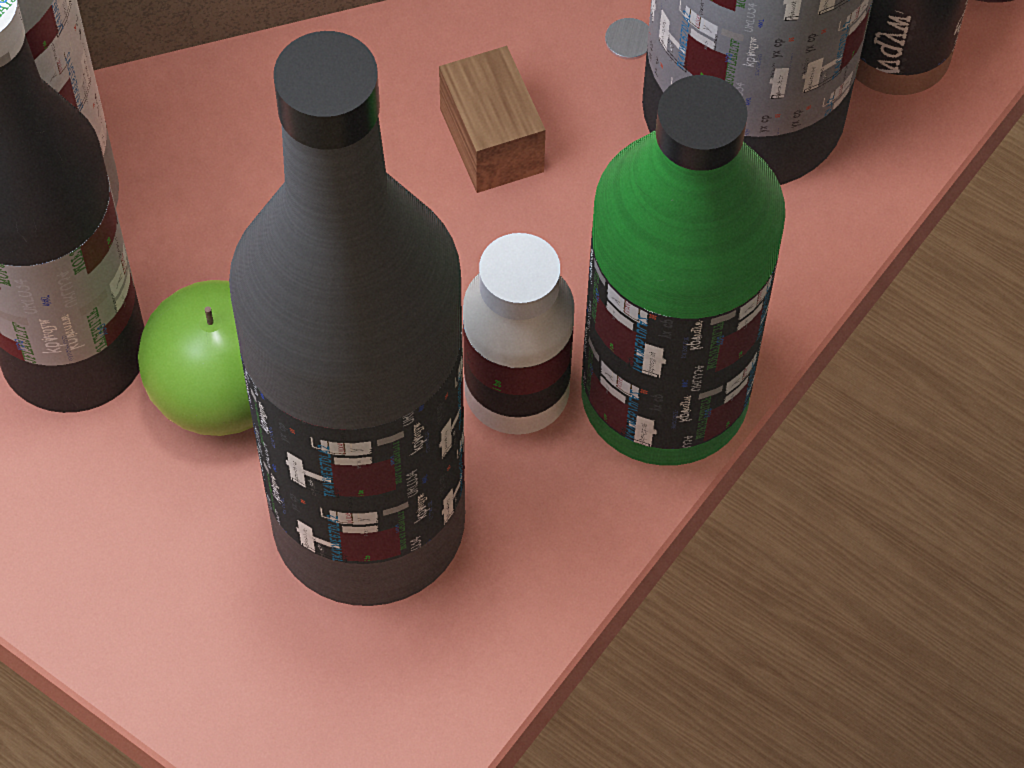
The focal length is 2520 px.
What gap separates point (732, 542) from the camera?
186.0cm

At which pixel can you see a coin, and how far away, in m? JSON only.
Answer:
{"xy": [627, 38], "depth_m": 1.098}

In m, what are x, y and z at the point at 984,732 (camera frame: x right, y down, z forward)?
(0.336, 0.247, 1.792)

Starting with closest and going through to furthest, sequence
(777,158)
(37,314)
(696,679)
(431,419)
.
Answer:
(431,419), (37,314), (777,158), (696,679)

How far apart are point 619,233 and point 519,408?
128 mm

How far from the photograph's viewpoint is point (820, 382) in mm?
1924

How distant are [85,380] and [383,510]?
0.159 meters

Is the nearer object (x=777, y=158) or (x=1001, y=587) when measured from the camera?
(x=777, y=158)

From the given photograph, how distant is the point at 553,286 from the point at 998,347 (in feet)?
3.509

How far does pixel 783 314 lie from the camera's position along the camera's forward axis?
1036 mm

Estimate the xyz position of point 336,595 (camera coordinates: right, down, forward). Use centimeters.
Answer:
(-6.7, 8.1, 96.8)

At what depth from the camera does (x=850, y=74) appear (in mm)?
1026

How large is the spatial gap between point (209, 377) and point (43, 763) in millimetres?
882

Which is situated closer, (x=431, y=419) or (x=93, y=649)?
(x=431, y=419)

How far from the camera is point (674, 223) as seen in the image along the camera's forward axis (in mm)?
867

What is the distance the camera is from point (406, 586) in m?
0.966

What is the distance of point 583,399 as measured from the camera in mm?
1012

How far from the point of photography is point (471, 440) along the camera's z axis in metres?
1.008
